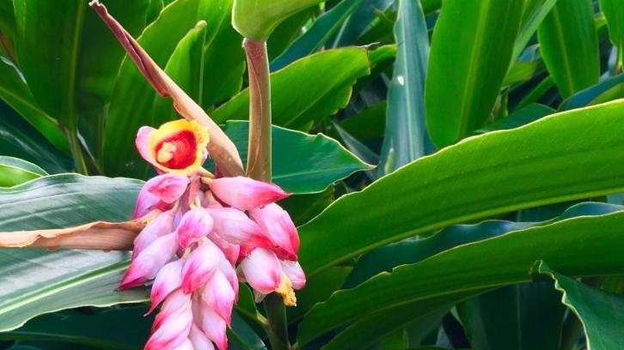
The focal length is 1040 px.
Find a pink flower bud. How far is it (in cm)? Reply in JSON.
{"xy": [245, 192], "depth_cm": 52.1}
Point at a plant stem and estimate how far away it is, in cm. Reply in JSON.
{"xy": [259, 111], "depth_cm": 53.0}
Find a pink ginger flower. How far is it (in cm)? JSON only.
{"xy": [192, 290], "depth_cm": 51.7}
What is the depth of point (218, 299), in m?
0.52
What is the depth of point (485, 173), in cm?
60.4
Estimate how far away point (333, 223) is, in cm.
68.8
